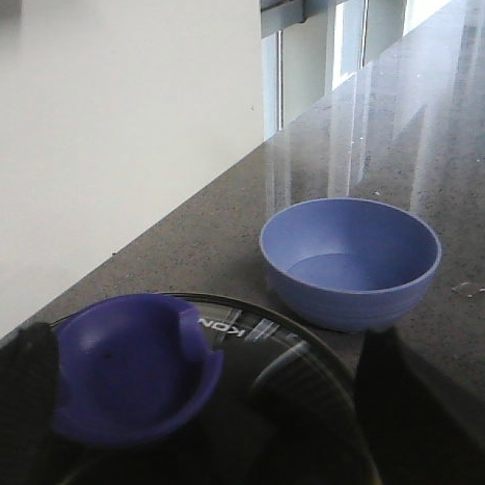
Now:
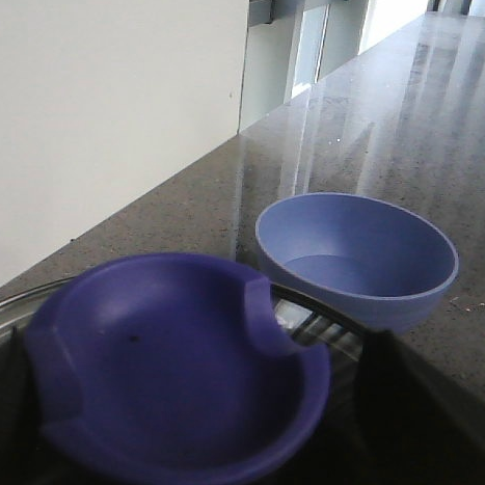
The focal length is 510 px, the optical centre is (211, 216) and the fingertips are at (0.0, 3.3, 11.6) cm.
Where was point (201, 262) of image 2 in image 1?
[153, 300]
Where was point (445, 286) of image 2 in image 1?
[424, 277]
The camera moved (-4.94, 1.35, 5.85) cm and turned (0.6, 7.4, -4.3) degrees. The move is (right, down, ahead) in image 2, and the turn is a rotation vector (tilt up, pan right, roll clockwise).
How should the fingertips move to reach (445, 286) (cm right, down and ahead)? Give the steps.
Match in image 1: (424, 277)
Lens distortion: small
With the camera's turn undone = (424, 277) rotated by (-0.6, -7.4, 4.3) degrees = (345, 292)
Parallax in x = 345 - 445 = -100 px
Pixels from centre = 345 - 211 = 134 px
Depth = (focal length × move right - pixels from centre × move ahead) / parallax = (510 × (-4.94) - 134 × 5.85) / (-100) = (-2519.4 - 783.9) / (-100) = -3303.3 / (-100) = 33.0 cm
Right of the camera ≈ 14.9 cm
Down from the camera ≈ 4.5 cm
Offset = (right, down, depth) - fingertips = (14.9, 4.5, 33.0) - (0.0, 3.3, 11.6) = (14.9, 1.2, 21.4) cm
Would the fingertips close on that exact spot? no
